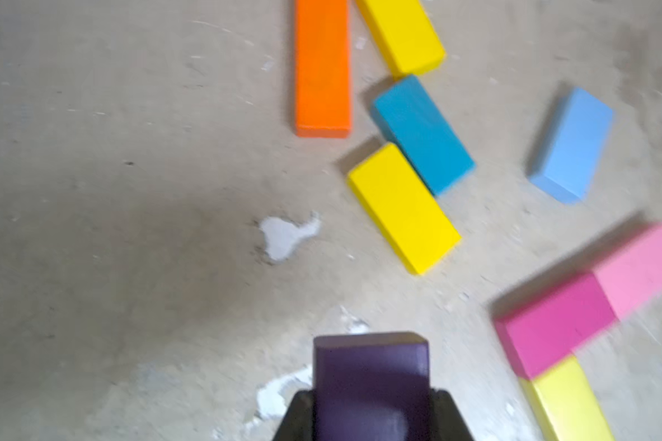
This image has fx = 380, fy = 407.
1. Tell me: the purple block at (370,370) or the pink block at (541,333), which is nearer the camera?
purple block
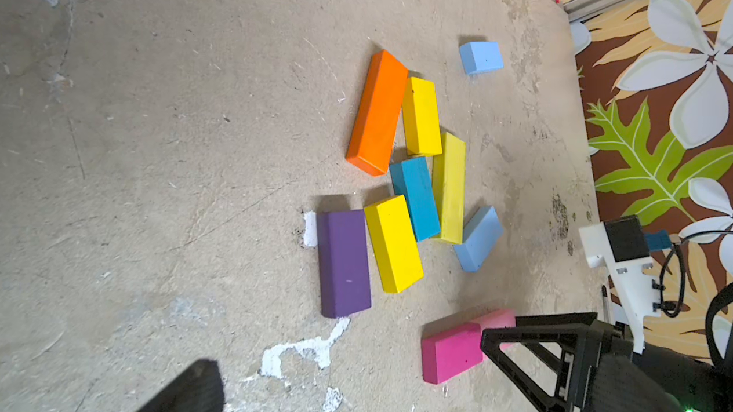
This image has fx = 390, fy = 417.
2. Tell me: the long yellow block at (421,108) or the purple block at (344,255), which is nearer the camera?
purple block
